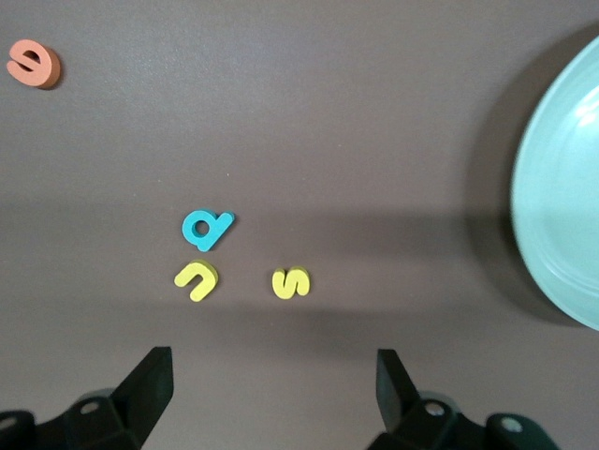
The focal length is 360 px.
The camera sees the point at [329, 244] at a depth of 24.2 cm.
The point at [90, 228] lies at a distance from the point at [21, 221] of about 4.8 cm.
The camera sees the point at [12, 315] at a depth of 25.7 cm.
